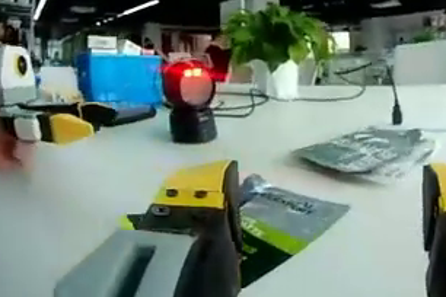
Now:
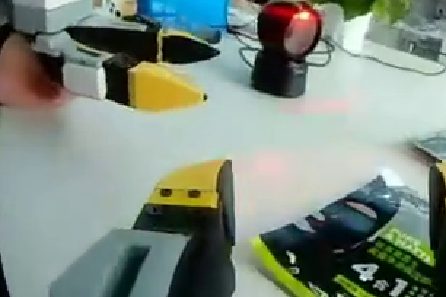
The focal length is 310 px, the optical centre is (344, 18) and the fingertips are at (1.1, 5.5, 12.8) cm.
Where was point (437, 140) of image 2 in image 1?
[320, 146]
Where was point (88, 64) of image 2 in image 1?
[28, 117]
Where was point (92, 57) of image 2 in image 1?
[30, 113]
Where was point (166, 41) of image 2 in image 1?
[84, 108]
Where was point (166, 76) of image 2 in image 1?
[75, 120]
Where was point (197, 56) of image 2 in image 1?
[108, 117]
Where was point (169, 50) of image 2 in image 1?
[87, 114]
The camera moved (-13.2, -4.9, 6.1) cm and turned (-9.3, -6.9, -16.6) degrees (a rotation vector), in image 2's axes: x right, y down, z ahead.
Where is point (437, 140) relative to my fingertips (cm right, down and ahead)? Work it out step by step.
Same point in image 1: (320, 146)
Lens distortion: too large to triangulate
Estimated depth: about 33.6 cm
Right of the camera: about 11.1 cm
Down from the camera: about 14.6 cm
Offset = (right, down, depth) - fingertips = (11.1, 14.6, 33.6) - (1.1, 5.5, 12.8) = (10.0, 9.1, 20.8) cm
If I closed now, would that point be between the fingertips? no
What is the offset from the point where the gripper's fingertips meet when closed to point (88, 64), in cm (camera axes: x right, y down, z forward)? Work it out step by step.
Same point in image 1: (28, 117)
Lens distortion: too large to triangulate
Estimated depth: about 13.4 cm
Right of the camera: about -15.1 cm
Down from the camera: about 2.8 cm
Offset = (right, down, depth) - fingertips = (-15.1, 2.8, 13.4) - (1.1, 5.5, 12.8) = (-16.2, -2.7, 0.6) cm
If I closed now, would that point be between the fingertips? no
